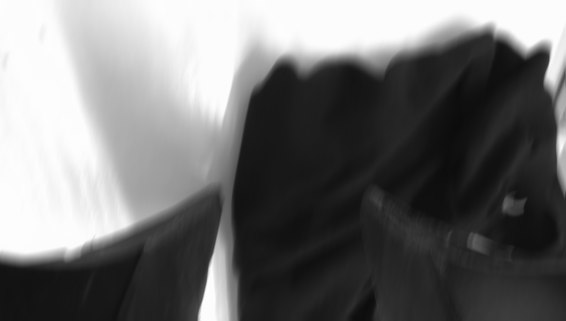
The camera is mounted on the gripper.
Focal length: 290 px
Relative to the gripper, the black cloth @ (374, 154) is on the right.
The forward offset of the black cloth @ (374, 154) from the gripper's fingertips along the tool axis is 3.2 cm.
